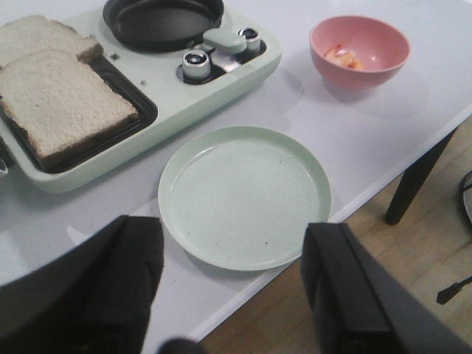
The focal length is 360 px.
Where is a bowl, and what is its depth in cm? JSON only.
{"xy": [376, 43], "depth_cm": 53.5}
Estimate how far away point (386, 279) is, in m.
0.085
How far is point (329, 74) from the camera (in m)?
0.485
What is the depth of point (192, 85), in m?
0.433
